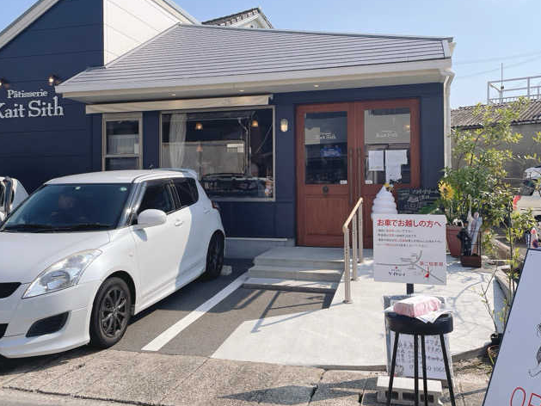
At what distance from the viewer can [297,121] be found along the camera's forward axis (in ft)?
26.6

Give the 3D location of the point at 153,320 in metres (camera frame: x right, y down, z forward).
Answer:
(-1.23, 1.23, 5.08)

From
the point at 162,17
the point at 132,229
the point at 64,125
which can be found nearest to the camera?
the point at 132,229

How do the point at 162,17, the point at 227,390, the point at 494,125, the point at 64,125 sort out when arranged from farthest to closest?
the point at 162,17 → the point at 64,125 → the point at 494,125 → the point at 227,390

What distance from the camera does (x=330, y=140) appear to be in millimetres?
7995

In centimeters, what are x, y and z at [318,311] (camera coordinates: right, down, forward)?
(51, 114, 518)

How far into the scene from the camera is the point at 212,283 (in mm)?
6555

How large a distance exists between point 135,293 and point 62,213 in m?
1.16

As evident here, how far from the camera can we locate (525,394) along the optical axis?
2.36m

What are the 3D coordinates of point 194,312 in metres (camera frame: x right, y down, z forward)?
(-0.83, 1.20, 5.31)

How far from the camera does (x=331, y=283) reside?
6.32 metres

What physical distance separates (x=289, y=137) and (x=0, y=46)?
643cm

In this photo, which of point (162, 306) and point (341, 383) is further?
point (162, 306)

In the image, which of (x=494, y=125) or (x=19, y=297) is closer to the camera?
(x=19, y=297)

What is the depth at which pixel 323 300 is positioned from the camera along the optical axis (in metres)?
5.65

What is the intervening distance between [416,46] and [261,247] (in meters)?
4.06

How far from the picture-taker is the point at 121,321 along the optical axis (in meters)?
4.47

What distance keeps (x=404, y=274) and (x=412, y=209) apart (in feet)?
12.2

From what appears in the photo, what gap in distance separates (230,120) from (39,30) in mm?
4654

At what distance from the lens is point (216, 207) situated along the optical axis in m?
6.94

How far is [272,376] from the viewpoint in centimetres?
372

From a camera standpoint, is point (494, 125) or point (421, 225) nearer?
point (421, 225)

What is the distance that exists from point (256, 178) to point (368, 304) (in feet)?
11.9
